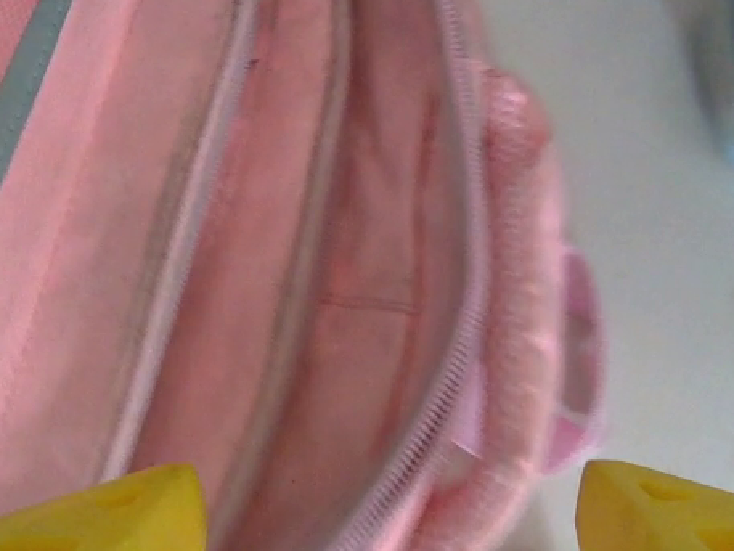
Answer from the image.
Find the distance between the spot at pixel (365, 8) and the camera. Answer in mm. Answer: about 169 mm
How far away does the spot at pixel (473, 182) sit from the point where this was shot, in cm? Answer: about 14.5 cm
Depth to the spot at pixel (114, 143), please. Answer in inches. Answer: about 6.2 in
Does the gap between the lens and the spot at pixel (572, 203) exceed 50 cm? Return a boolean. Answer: false
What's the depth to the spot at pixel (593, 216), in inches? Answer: about 8.9 in
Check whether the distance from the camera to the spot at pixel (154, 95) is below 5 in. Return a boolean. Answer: false
